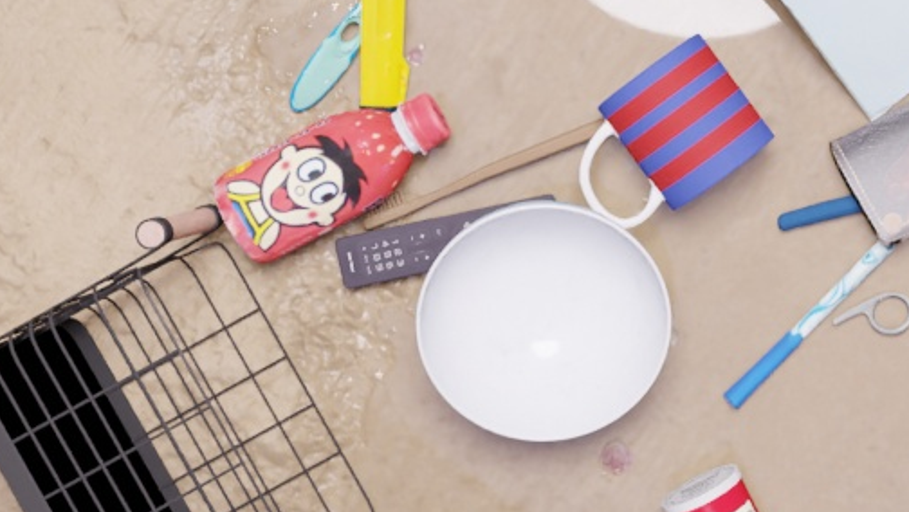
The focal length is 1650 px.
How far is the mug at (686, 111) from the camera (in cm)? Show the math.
Edge pixels: (644, 68), (727, 178)
True size ≈ 8.0 cm
Size in pixels = √((727 - 644)² + (178 - 68)²) = 138 px
Depth = focal length · true size / size in pixels = 1650 · 8.0 / 138 = 95.7 cm
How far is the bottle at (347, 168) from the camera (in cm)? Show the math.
Edge pixels: (229, 231), (441, 111)
True size ≈ 14.5 cm
Size in pixels = √((441 - 229)² + (231 - 111)²) = 244 px
Depth = focal length · true size / size in pixels = 1650 · 14.5 / 244 = 98.1 cm
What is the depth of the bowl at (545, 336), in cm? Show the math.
Edge pixels: (414, 322), (673, 322)
True size ≈ 15.2 cm
Size in pixels = 673 - 414 = 259 px
Depth = focal length · true size / size in pixels = 1650 · 15.2 / 259 = 96.8 cm
